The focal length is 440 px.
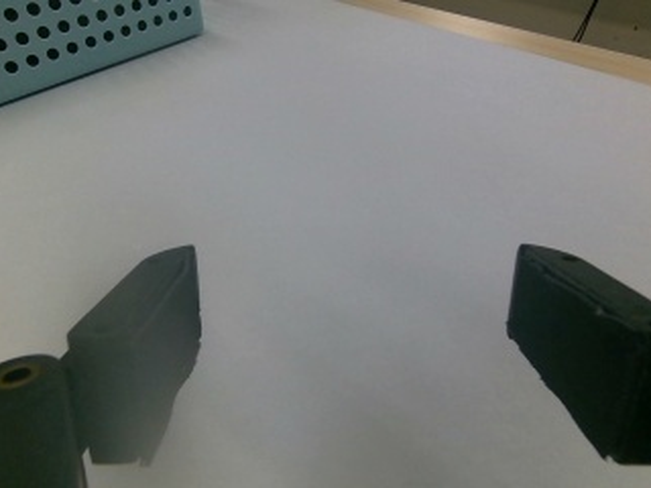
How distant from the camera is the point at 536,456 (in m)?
0.146

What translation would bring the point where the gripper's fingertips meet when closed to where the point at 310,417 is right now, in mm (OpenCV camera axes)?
(-11, 53, 44)

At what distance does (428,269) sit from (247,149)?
0.138 meters

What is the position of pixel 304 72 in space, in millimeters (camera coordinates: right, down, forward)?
(-17, -135, 345)

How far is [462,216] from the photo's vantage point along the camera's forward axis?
8.94 inches

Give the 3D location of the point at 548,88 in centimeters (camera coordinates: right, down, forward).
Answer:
(15.8, -11.1, 31.7)

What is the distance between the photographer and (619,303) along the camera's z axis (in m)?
0.074

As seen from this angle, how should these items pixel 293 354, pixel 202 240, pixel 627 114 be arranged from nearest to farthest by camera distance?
pixel 293 354, pixel 202 240, pixel 627 114

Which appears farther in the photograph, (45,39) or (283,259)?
(45,39)

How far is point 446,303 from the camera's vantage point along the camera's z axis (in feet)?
0.621

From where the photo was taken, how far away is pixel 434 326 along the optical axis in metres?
0.182

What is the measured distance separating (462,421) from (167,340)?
117 mm

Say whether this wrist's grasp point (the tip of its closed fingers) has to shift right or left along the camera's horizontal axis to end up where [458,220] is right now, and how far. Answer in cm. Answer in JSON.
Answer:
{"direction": "right", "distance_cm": 6.1}

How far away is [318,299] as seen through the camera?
7.57 inches

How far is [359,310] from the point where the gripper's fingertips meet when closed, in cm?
7.9

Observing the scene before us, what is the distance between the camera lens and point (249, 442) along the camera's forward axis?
0.151 m

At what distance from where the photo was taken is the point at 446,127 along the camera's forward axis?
28.6 cm

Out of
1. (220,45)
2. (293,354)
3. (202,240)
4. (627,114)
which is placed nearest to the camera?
(293,354)

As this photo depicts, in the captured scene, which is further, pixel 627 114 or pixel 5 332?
pixel 627 114

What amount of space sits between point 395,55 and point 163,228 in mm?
243

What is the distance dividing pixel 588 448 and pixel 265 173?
0.644 ft

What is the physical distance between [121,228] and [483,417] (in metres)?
0.190

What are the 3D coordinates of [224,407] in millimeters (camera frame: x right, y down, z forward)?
(-37, 60, 159)

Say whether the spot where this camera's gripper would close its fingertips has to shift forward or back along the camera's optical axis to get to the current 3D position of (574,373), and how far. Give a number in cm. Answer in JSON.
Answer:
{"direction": "back", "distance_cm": 3.2}

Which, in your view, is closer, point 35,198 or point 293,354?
point 293,354

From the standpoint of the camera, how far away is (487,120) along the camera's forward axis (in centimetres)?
29.0
